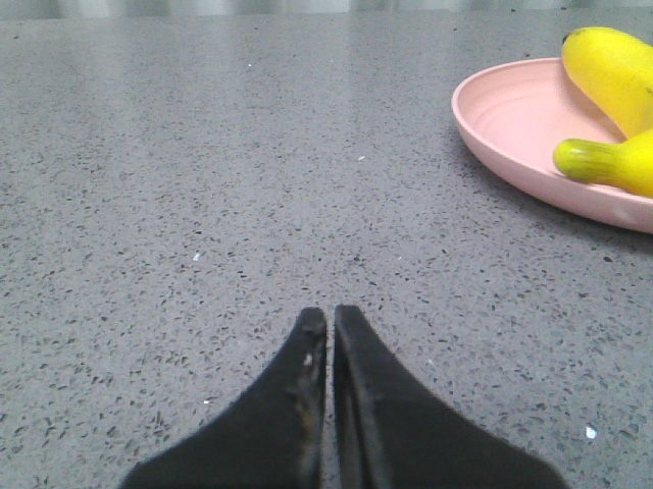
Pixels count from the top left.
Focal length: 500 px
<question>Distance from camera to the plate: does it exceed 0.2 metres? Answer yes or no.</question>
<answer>yes</answer>
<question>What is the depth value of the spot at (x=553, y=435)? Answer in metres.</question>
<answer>0.150</answer>
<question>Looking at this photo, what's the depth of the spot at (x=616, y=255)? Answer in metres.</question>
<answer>0.220</answer>
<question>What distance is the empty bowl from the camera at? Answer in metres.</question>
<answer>not visible</answer>
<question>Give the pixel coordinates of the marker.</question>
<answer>not in frame</answer>
